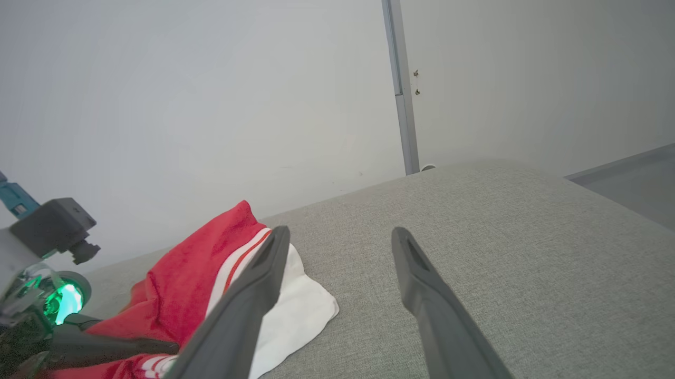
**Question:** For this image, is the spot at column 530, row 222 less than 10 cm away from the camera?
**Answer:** No.

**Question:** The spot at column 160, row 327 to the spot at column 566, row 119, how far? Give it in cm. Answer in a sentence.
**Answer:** In the real scene, the spot at column 160, row 327 and the spot at column 566, row 119 are separated by 87.4 cm, point to point.

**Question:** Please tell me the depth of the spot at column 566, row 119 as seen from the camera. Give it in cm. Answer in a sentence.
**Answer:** Seen from the camera, the spot at column 566, row 119 lies at a depth of 62.3 cm.

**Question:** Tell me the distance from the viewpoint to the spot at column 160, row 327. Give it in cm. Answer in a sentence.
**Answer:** The camera is separated from the spot at column 160, row 327 by 20.8 cm.

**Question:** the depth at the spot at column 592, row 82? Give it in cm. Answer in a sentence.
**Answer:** Seen from the camera, the spot at column 592, row 82 lies at a depth of 59.7 cm.

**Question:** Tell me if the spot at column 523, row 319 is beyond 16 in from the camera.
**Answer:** No.

